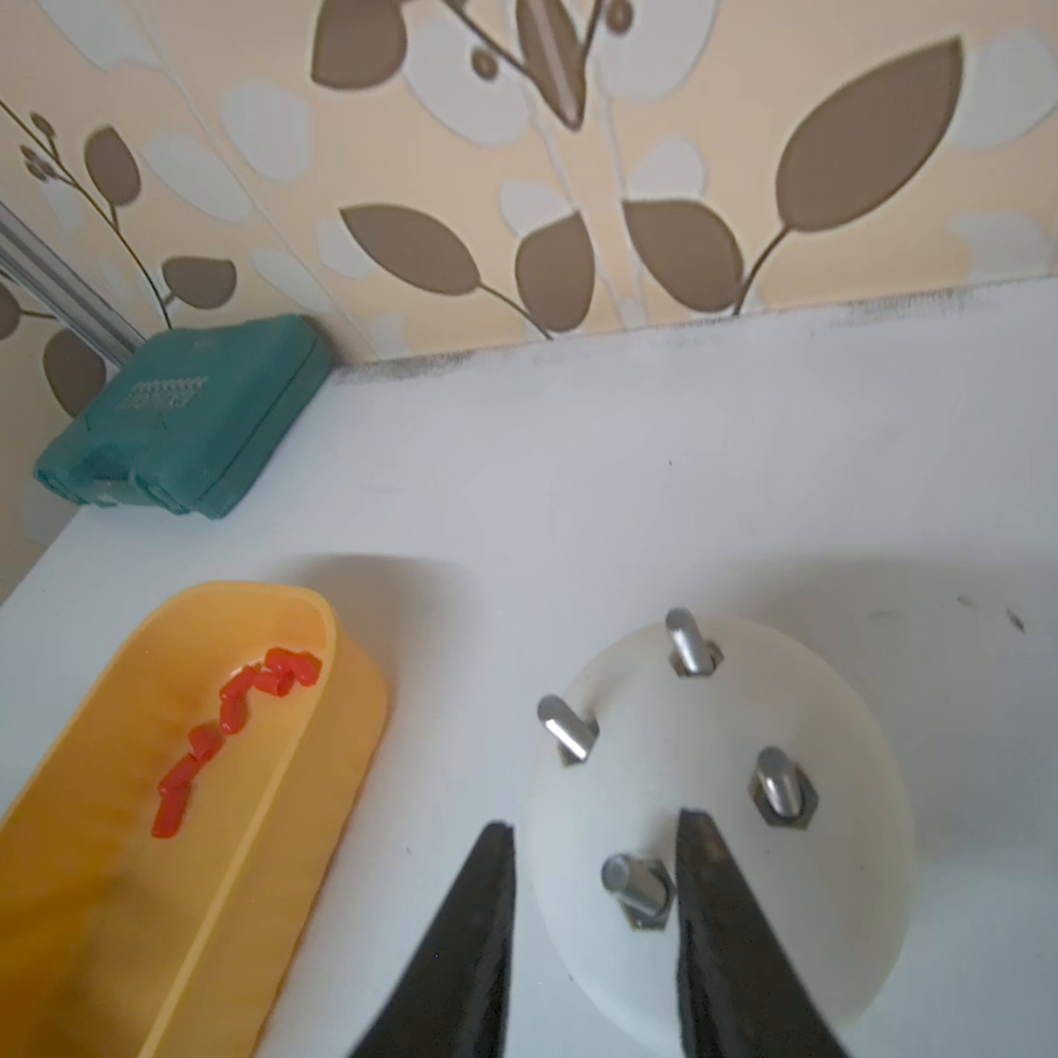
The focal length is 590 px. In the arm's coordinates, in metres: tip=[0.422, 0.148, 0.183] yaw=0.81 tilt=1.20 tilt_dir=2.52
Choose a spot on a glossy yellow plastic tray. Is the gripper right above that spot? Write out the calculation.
Glossy yellow plastic tray: at (110, 942)
Spot straight below the gripper: (747, 973)
Gap right in the picture ≈ -0.335 m
Gap up in the picture ≈ 0.020 m
Picture right, in the arm's axes = (cos(yaw), sin(yaw)) = (cos(0.81), sin(0.81)) = (0.689, 0.724)
Picture up, in the arm's axes = (-sin(yaw), cos(yaw)) = (-0.724, 0.689)
Move = gap right × picture right + gap up × picture up = -0.335 × (0.689, 0.724) + 0.020 × (-0.724, 0.689) = (-0.245, -0.229) m
New position = tip + move = (0.422, 0.148) + (-0.245, -0.229) = (0.177, -0.081) m
Distance to move = √((-0.245)² + (-0.229)²) = 0.335 m
Lined up (within 0.02 m)? 0.335 ≥ 0.02, so no
